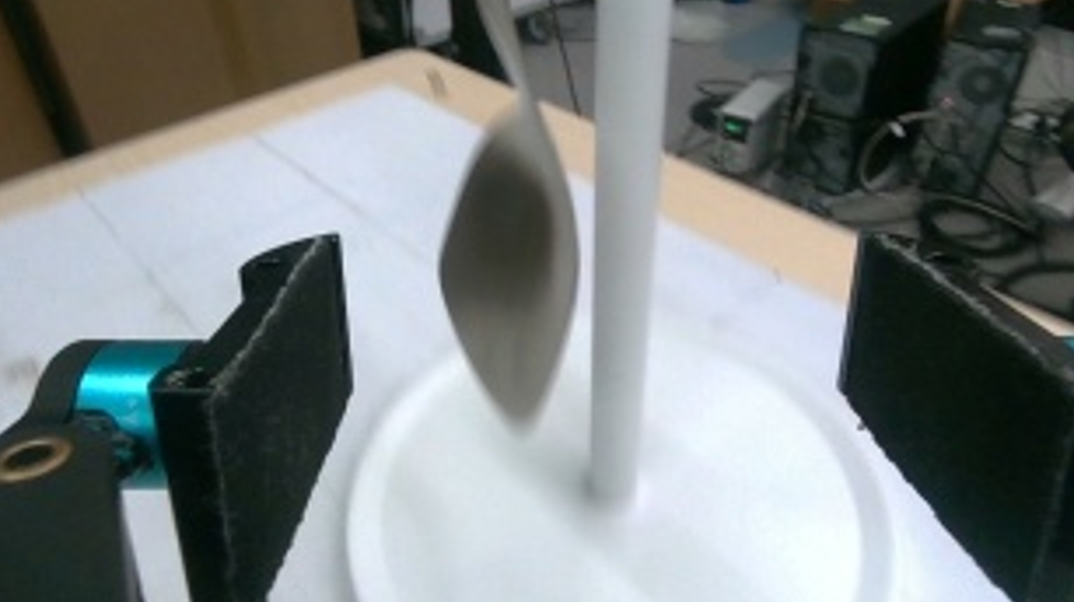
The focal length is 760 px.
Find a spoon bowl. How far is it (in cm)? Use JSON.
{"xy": [512, 264], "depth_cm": 21.6}
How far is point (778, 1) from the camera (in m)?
2.834
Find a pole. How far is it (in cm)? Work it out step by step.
Pixel: (634, 166)
Edge pixels: (595, 170), (658, 171)
Apparent size = √((658 - 595)² + (171 - 170)²) = 63 px
Actual size ≈ 1.8 cm
Depth = focal length × actual size / apparent size = 760 × 1.8 / 63 = 21.7 cm
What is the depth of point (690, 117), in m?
2.088
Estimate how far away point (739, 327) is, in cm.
38.7
